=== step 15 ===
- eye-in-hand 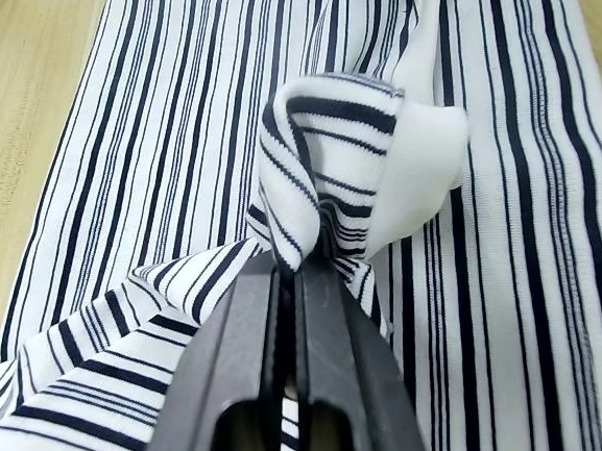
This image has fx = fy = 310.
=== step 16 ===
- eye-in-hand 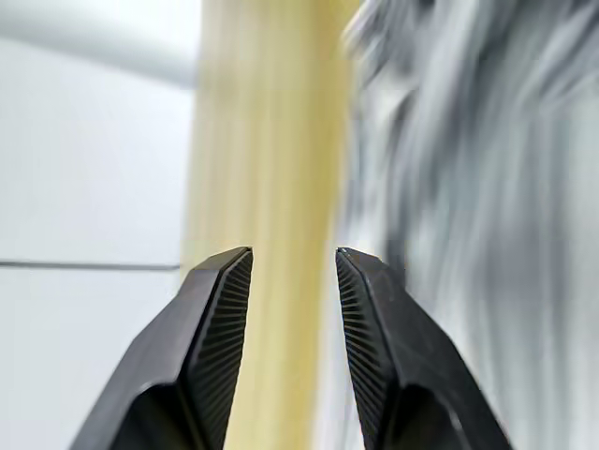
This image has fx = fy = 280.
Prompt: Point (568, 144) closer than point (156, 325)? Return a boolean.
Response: false

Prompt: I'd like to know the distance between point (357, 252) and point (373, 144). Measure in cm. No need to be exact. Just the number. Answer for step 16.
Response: 12

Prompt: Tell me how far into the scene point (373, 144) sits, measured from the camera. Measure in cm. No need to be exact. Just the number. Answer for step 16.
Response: 18

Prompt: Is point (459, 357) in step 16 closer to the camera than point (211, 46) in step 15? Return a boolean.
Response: true

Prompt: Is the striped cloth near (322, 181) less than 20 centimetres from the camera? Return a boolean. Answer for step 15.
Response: true

